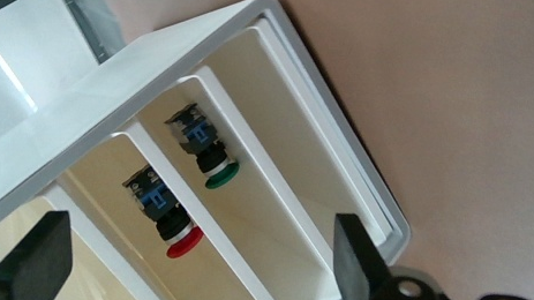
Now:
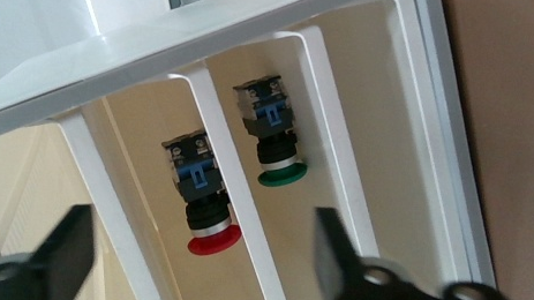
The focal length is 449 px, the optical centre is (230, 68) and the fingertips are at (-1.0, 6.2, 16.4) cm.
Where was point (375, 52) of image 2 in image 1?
[258, 65]
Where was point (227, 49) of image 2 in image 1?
[149, 102]
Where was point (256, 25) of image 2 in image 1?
[164, 80]
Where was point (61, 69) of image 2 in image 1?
[26, 154]
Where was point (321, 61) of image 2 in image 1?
[217, 89]
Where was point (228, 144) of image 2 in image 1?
[171, 171]
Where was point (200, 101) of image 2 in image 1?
[140, 146]
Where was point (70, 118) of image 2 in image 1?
[50, 189]
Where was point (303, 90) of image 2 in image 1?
[215, 110]
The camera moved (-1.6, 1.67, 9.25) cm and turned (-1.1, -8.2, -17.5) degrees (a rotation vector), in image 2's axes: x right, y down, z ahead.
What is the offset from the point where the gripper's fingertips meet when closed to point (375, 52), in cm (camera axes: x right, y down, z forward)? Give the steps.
In image 1: (258, 65)
Lens distortion: small
Without the rotation = (258, 65) rotated by (1.1, 8.2, 17.5) degrees = (323, 75)
Shift in x = 323 - 375 = -52 px
Pixels from centre = 323 - 230 = 93 px
Depth = (focal length * move right - pixels from centre * move ahead) / shift = (449 * (-1.6) - 93 * 9.25) / (-52) = (-718.4 - 860.25) / (-52) = -1578.65 / (-52) = 30.4 cm
Right of the camera = (x - centre x) * depth / focal length = (375 - 230) * 30.4 / 449 = 9.8 cm
Down from the camera = (y - centre y) * depth / focal length = (52 - 68) * 30.4 / 449 = -1.1 cm
From the fingertips = (right, down, depth) - fingertips = (9.8, -1.1, 30.4) - (-1.0, 6.2, 16.4) = (10.8, -7.3, 14.0) cm
Would closing now pinch that exact spot? no
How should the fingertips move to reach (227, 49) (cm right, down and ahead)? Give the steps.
In image 1: (149, 102)
Lens distortion: small
Without the rotation = (149, 102) rotated by (1.1, 8.2, 17.5) degrees = (208, 77)
Shift in y = 77 - 49 = 28 px
Pixels from centre = 77 - 68 = 9 px
Depth = (focal length * move down - pixels from centre * move ahead) / shift = (449 * 1.67 - 9 * 9.25) / 28 = (749.83 - 83.25) / 28 = 666.58 / 28 = 23.8 cm
Right of the camera = (x - centre x) * depth / focal length = (227 - 230) * 23.8 / 449 = -0.2 cm
Down from the camera = (y - centre y) * depth / focal length = (49 - 68) * 23.8 / 449 = -1.0 cm
From the fingertips = (right, down, depth) - fingertips = (-0.2, -1.0, 23.8) - (-1.0, 6.2, 16.4) = (0.8, -7.2, 7.4) cm
Would closing now pinch that exact spot? no
